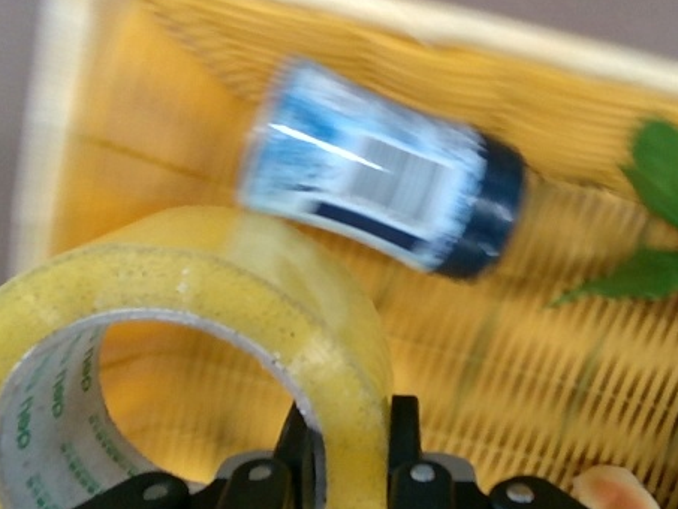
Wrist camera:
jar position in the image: [386, 189]
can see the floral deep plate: No.
